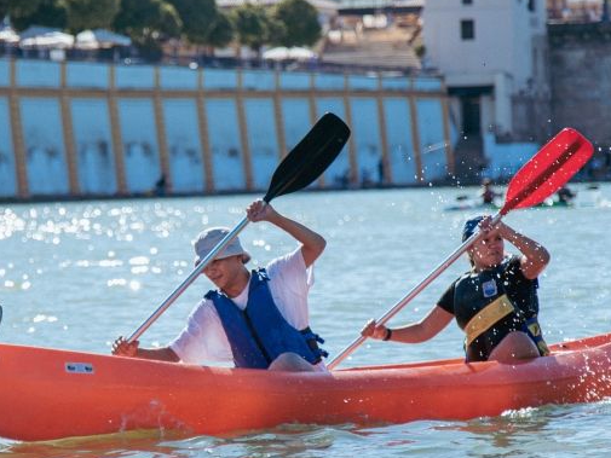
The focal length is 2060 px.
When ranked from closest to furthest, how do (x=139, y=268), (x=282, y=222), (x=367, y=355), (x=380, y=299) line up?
1. (x=282, y=222)
2. (x=367, y=355)
3. (x=380, y=299)
4. (x=139, y=268)

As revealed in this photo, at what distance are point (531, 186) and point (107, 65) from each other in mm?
55642

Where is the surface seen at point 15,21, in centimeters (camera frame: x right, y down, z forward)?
(-1002, -719, 7130)

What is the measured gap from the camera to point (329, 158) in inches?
571

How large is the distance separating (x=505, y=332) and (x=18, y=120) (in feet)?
172

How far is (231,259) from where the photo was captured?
12.7m

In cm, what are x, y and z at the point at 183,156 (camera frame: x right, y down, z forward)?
(-436, -260, 7371)

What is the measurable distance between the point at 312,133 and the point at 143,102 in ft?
190

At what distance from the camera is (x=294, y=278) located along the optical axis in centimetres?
1270

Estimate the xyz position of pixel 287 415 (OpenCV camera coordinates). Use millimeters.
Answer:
(-116, 1198, 13279)

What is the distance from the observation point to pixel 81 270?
33.1 m

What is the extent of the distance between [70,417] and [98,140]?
56905 millimetres

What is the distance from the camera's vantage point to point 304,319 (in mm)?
13146

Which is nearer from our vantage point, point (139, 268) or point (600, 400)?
point (600, 400)

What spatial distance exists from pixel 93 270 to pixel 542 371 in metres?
19.6

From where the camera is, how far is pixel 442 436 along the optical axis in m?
13.3

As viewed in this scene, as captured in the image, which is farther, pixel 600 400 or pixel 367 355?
pixel 367 355

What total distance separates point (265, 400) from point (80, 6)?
6194cm

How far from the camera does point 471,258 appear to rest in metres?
13.9

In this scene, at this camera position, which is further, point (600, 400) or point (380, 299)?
point (380, 299)

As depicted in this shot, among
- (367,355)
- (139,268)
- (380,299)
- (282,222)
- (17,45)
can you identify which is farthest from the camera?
(17,45)

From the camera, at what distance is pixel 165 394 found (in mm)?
13043

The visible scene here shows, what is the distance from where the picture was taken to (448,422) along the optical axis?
13739mm
